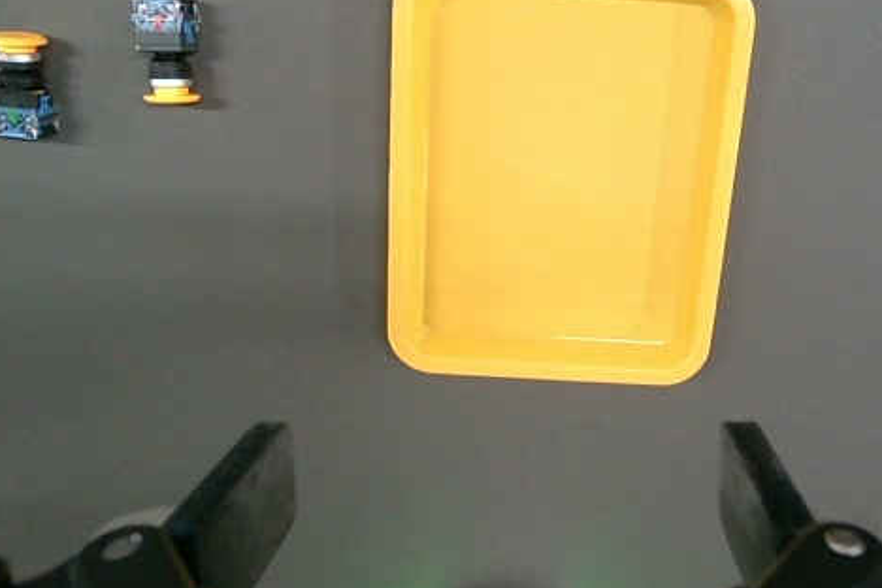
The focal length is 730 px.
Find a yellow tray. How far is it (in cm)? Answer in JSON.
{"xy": [573, 170], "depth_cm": 58.8}
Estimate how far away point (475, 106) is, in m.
0.573
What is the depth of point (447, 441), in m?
0.650
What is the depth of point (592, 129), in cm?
57.9
